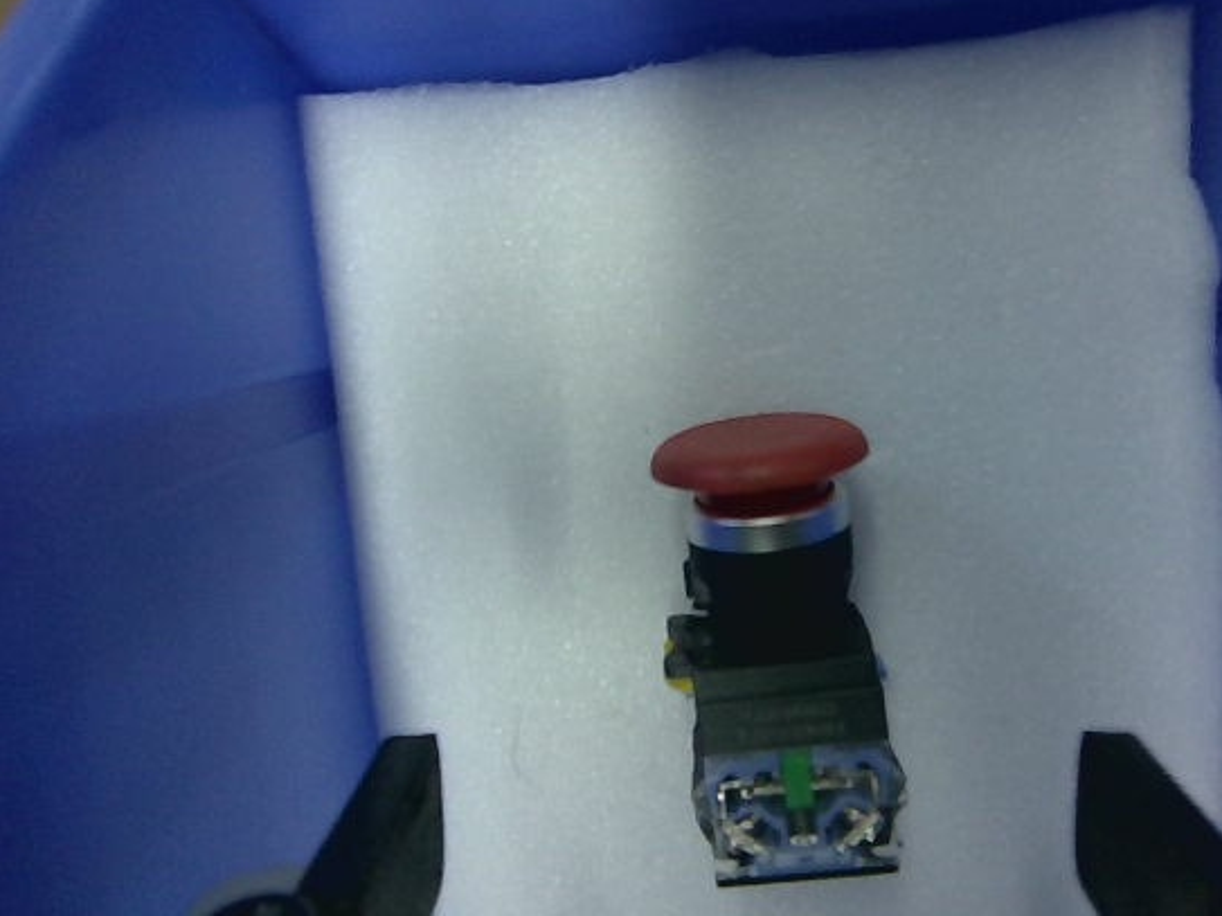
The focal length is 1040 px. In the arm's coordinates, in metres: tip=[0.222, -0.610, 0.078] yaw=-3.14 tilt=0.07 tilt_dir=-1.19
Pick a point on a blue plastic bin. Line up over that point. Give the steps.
Blue plastic bin: at (169, 725)
Spot straight below the gripper: (764, 713)
Error right in the picture ≈ -0.084 m
Error up in the picture ≈ 0.012 m
Picture right, in the arm's axes = (cos(yaw), sin(yaw)) = (cos(-3.14), sin(-3.14)) = (-1.000, -0.002)
Picture up, in the arm's axes = (-sin(yaw), cos(yaw)) = (0.002, -1.000)
Move = error right · picture right + error up · picture up = -0.084 · (-1.000, -0.002) + 0.012 · (0.002, -1.000) = (0.084, -0.012) m
New position = tip + move = (0.222, -0.610) + (0.084, -0.012) = (0.306, -0.622) m
Length of the move = √(0.084² + (-0.012)²) = 0.085 m
Lined up to begin with (within 0.02 m)? 0.085 ≥ 0.02, so no
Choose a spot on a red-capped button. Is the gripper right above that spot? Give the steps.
Red-capped button: at (768, 464)
Spot straight below the gripper: (764, 713)
Error right in the picture ≈ 0.001 m
Error up in the picture ≈ 0.043 m
Picture right, in the arm's axes = (cos(yaw), sin(yaw)) = (cos(-3.14), sin(-3.14)) = (-1.000, -0.002)
Picture up, in the arm's axes = (-sin(yaw), cos(yaw)) = (0.002, -1.000)
Move = error right · picture right + error up · picture up = 0.001 · (-1.000, -0.002) + 0.043 · (0.002, -1.000) = (-0.001, -0.043) m
New position = tip + move = (0.222, -0.610) + (-0.001, -0.043) = (0.221, -0.653) m
Length of the move = √((-0.001)² + (-0.043)²) = 0.043 m
Lined up (within 0.02 m)? 0.043 ≥ 0.02, so no
